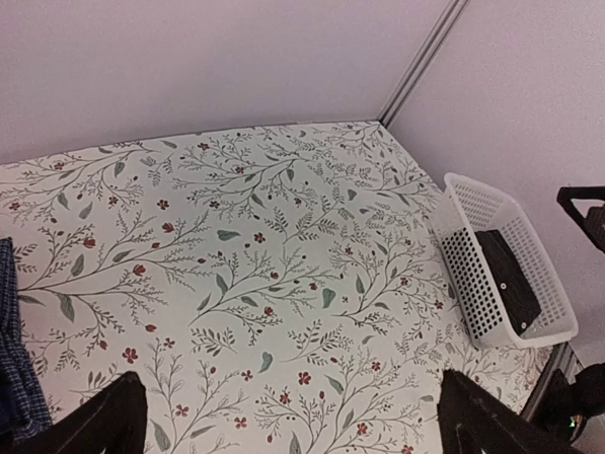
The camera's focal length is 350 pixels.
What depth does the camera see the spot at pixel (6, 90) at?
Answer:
30.5 centimeters.
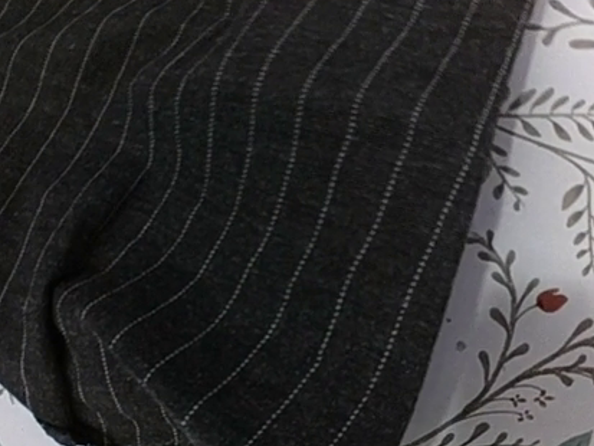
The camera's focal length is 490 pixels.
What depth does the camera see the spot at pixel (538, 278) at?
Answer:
9.9 centimeters.
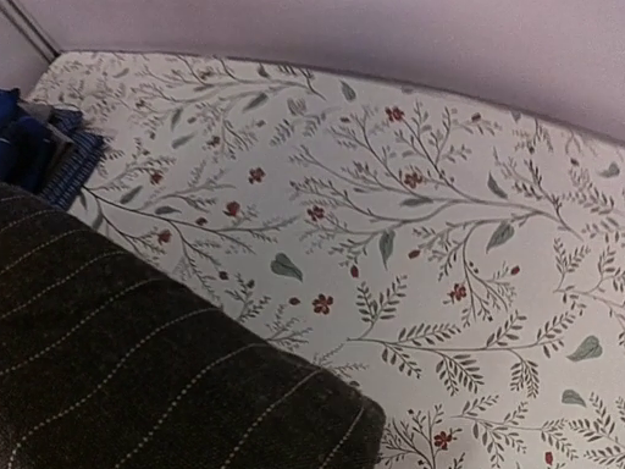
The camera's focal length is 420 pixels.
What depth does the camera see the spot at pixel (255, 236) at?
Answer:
36.7 centimeters.
